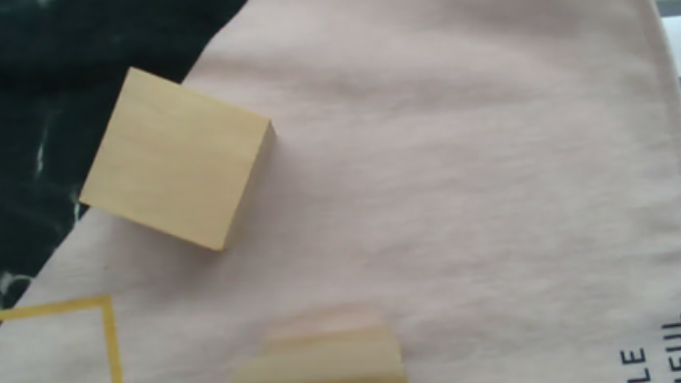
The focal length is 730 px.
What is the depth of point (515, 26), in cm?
35.5
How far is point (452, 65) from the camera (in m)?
0.355
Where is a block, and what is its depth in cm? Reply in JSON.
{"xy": [185, 144], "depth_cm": 29.4}
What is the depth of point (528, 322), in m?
0.355
